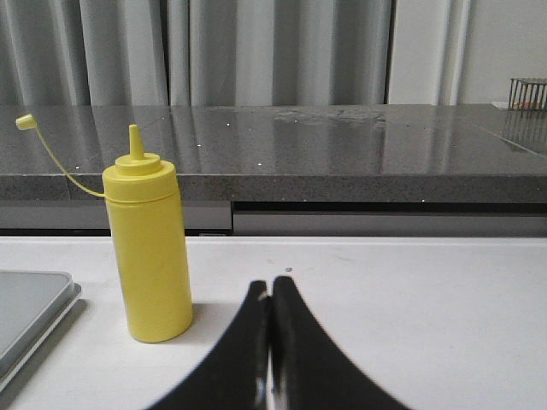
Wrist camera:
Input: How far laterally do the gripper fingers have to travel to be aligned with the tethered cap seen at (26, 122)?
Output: Left by 183 millimeters
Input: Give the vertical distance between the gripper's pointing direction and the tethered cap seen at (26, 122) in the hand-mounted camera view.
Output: Up by 11 millimeters
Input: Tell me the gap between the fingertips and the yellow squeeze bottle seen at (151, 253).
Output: 270 millimeters
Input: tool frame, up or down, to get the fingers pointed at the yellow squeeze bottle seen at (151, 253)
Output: Down
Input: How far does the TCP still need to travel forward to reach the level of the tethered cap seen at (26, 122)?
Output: 211 millimeters
